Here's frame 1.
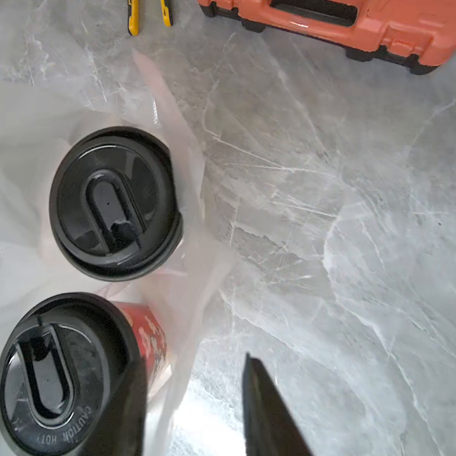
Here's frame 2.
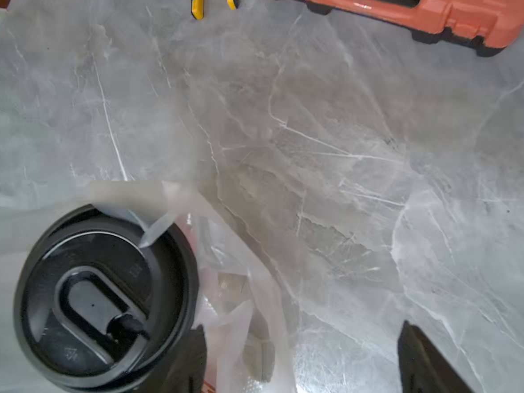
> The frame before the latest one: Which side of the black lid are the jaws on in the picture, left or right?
right
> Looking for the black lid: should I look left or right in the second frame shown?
left
